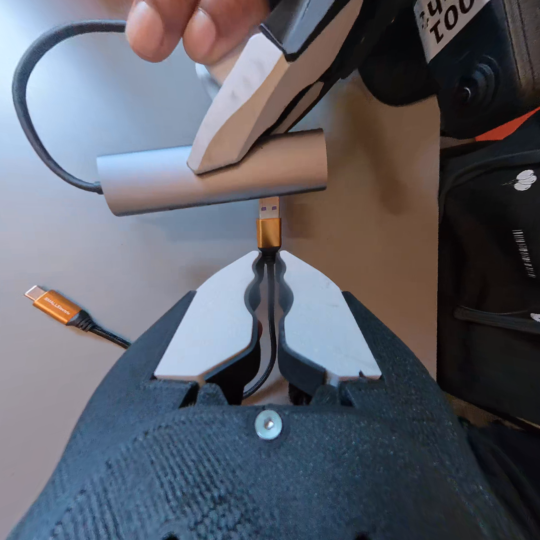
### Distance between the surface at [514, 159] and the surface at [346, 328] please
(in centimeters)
About 29.6 centimeters apart.

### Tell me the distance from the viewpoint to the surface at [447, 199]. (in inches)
10.8 inches from the camera.

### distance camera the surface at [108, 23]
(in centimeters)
Close to 14.1 centimeters.

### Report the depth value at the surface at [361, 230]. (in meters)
It's roughly 0.233 meters from the lens.

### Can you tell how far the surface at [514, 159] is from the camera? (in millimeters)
It's 228 millimeters away.

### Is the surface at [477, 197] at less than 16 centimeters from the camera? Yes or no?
No

